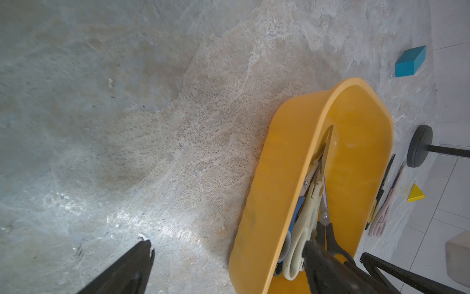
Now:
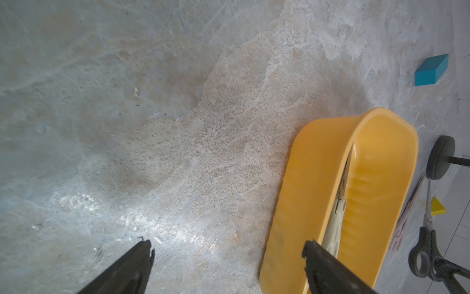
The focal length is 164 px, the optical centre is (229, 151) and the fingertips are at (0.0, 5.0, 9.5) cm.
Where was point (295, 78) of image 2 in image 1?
[278, 69]
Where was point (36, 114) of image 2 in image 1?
out of view
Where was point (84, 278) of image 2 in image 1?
[64, 279]
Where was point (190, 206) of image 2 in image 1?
[175, 201]
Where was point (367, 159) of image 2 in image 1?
[346, 146]
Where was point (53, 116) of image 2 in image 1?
[17, 110]
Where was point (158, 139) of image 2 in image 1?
[137, 132]
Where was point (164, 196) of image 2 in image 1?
[147, 191]
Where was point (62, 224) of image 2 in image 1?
[35, 225]
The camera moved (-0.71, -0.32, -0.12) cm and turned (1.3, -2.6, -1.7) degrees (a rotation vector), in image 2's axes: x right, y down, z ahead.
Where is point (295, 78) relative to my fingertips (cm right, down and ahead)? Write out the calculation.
Same point in image 1: (278, 69)
Lens distortion: small
With the camera's turn undone = (278, 69) rotated by (-1.3, 2.6, 1.7) degrees = (288, 74)
Disparity in x = 288 - 295 = -7 px, too small to triangulate
Estimated depth ≈ 16.9 cm
Right of the camera ≈ 6.7 cm
Down from the camera ≈ -7.1 cm
From the fingertips = (right, down, depth) - fingertips = (6.7, -7.1, 16.9) - (0.0, 5.0, 9.5) = (6.7, -12.1, 7.4) cm
Would the fingertips close on that exact spot? no
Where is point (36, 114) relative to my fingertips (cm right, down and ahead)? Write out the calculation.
Same point in image 1: out of view, so can't triangulate
Estimated depth ≈ 9.1 cm
Right of the camera = (x - centre x) · depth / focal length = (36 - 229) · 9.1 / 164 = -10.7 cm
Down from the camera = (y - centre y) · depth / focal length = (114 - 151) · 9.1 / 164 = -2.1 cm
From the fingertips = (right, down, depth) - fingertips = (-10.7, -2.1, 9.1) - (0.0, 5.0, 9.5) = (-10.7, -7.1, -0.4) cm
Would the fingertips close on that exact spot? no
